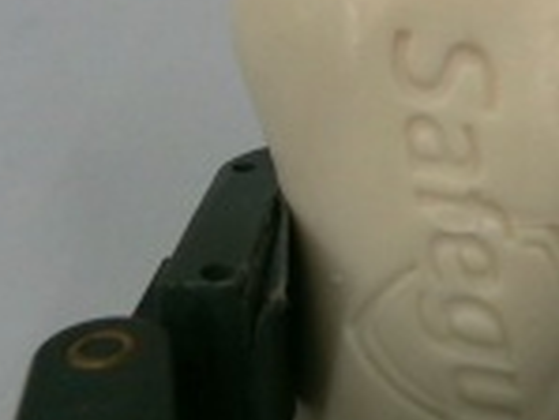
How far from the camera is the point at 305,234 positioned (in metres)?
0.08

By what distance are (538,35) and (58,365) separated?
48 millimetres

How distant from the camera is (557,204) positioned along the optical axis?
0.07 metres

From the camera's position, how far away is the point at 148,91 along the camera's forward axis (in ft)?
0.57

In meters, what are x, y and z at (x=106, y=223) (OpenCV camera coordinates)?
(-0.034, 0.002, 0.172)

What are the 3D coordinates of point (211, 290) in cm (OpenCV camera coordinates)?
(-0.6, 0.7, 7.4)

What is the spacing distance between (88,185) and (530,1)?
124 mm

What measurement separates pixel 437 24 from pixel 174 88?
11.0 cm

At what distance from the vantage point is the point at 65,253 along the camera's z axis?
0.568ft

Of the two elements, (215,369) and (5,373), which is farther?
(5,373)

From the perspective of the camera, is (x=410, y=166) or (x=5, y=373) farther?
(x=5, y=373)

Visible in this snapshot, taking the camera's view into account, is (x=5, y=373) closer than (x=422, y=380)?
No

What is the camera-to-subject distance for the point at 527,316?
7.4 cm

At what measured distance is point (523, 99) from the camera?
6.7cm

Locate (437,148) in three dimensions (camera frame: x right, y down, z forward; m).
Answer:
(0.014, -0.005, 0.071)

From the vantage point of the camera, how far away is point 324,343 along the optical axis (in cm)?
8.4

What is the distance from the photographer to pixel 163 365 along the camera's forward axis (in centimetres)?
7.0

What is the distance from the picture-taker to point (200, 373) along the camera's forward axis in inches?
2.98

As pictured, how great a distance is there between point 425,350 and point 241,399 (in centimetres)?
1.7

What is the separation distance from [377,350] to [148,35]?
11.3 cm
